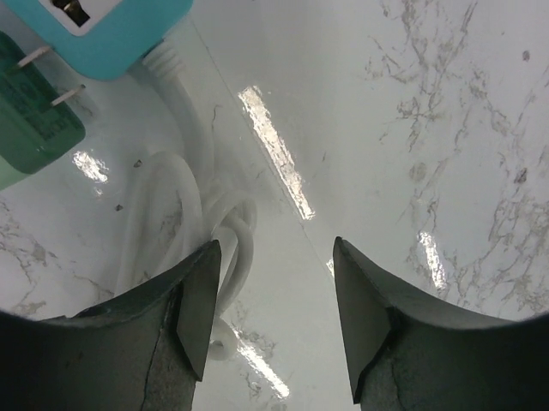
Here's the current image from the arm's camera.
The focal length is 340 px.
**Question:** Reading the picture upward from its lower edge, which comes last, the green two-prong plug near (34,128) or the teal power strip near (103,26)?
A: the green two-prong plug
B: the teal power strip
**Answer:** B: the teal power strip

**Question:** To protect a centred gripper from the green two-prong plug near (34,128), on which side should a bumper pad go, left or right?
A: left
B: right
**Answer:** A: left

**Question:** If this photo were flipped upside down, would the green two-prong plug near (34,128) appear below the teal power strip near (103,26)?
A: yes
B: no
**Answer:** B: no

